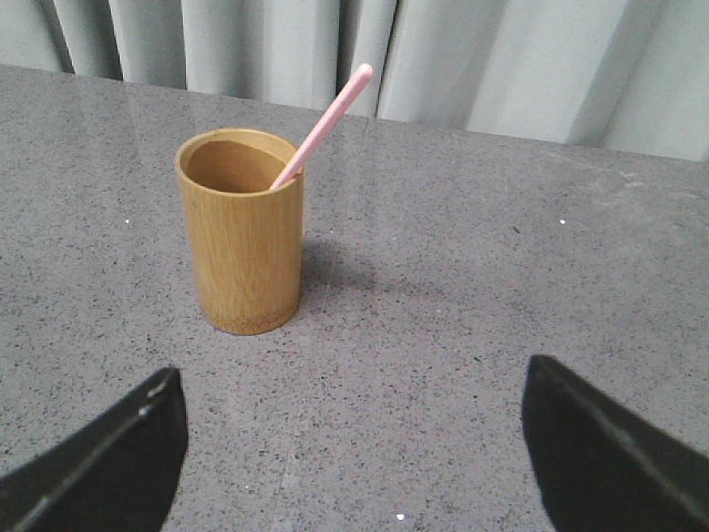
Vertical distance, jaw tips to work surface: 221 mm
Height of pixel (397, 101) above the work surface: 23 mm
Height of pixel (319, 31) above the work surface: 94 mm
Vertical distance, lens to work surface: 322 mm
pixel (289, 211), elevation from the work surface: 110 mm
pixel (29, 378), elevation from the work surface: 0 mm
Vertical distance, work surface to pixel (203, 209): 115 mm
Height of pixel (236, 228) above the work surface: 106 mm
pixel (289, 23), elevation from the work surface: 96 mm
